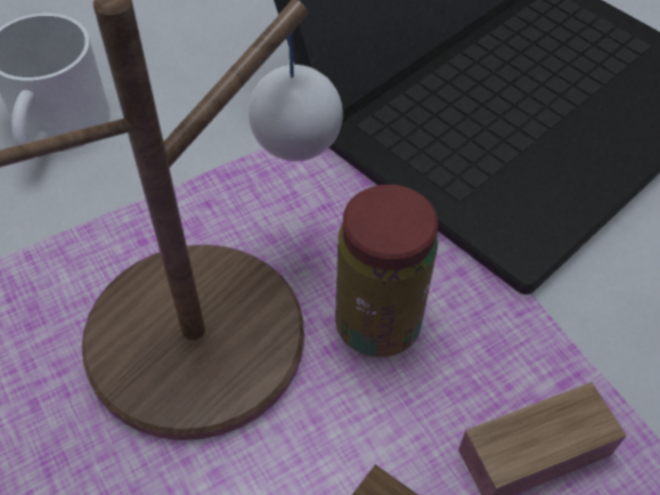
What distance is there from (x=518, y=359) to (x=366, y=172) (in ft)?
0.628

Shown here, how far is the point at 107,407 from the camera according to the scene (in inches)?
19.93

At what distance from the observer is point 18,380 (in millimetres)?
528

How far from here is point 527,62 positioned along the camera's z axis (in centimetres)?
70.5

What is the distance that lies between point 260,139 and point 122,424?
0.665ft

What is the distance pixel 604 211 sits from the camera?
1.988 ft

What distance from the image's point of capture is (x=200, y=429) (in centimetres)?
49.5

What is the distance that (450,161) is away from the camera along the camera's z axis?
633 millimetres

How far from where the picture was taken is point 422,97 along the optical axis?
26.64 inches

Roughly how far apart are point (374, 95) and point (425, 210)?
23.1cm

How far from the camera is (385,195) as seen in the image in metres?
0.475

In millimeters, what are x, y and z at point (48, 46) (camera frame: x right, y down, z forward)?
(-230, -164, 663)

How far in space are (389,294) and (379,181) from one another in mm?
173

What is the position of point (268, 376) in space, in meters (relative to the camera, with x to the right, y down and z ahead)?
(-0.040, 0.084, 0.516)

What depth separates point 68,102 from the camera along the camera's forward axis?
622 mm

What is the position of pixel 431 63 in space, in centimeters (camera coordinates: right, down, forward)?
(8.9, -16.0, 70.4)
